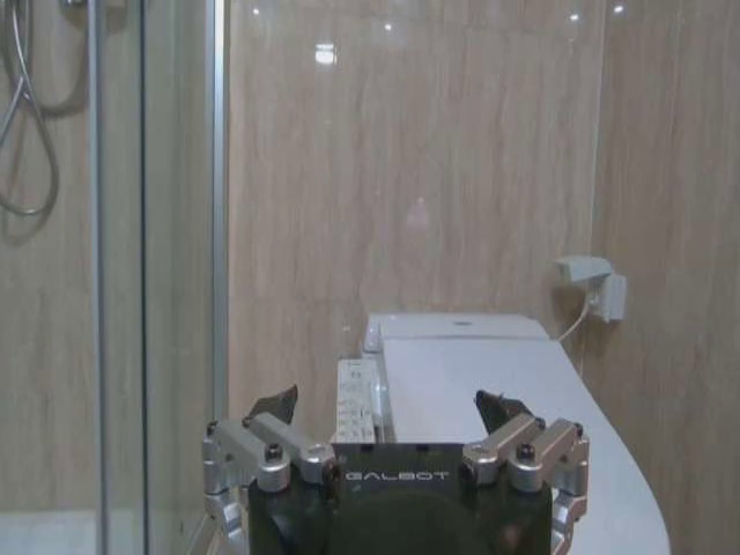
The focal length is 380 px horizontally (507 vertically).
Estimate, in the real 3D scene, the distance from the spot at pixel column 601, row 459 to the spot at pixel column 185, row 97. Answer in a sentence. Measured point to point, the spot at pixel column 601, row 459 and the spot at pixel column 185, row 97 are 968mm apart.
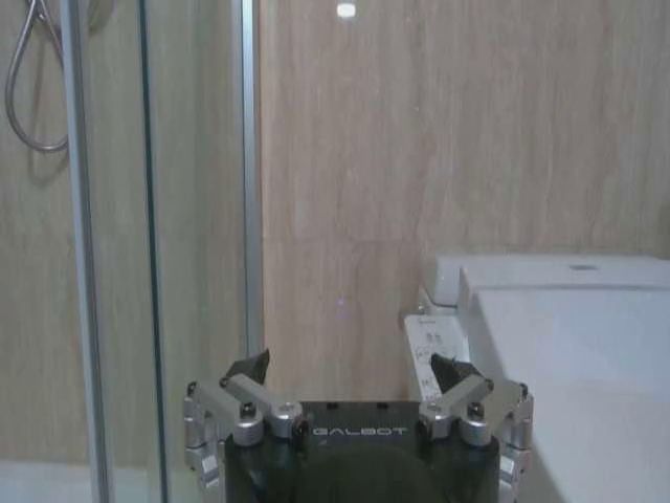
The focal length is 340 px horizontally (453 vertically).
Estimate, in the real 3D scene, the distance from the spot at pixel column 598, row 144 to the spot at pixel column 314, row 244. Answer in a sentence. Measured point to point, the spot at pixel column 598, row 144 and the spot at pixel column 314, row 244 are 655mm apart.
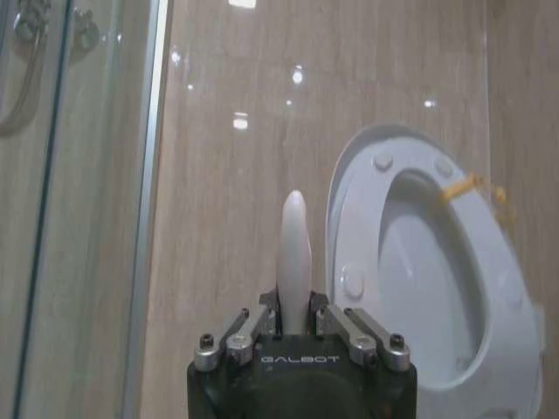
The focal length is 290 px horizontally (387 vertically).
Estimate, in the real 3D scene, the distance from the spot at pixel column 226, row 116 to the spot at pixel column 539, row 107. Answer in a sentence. Measured point to point, the spot at pixel column 226, row 116 and the spot at pixel column 539, row 107 are 918mm apart.
